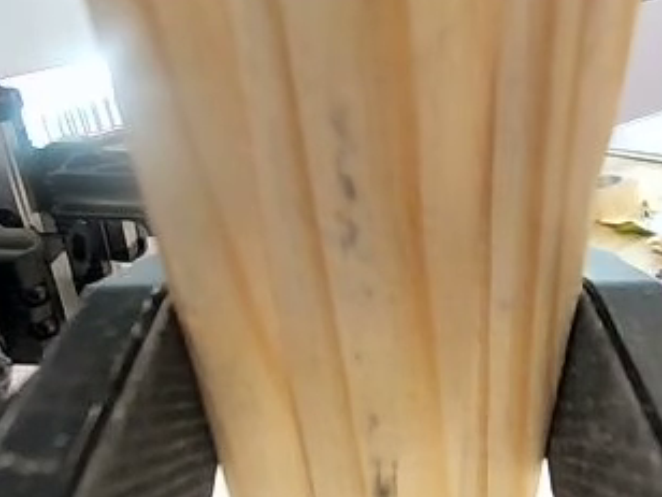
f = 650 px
Can you tell how far the leg at x=355, y=233 is from the camera, in millimeters? Number only. Answer: 60
How far back from the lens is the point at x=181, y=437, in millimeters? Number only. Answer: 73
Estimate the distance between the camera and the point at x=321, y=431. Report lengths in millimeters. Number only. Answer: 72
What's the 3D distance the leg at x=355, y=233 to the point at x=598, y=317, in millimeters? Number only. Answer: 29
How far does the point at x=637, y=384 lie from the point of view of this shot, in millimeters? Number only. Answer: 59
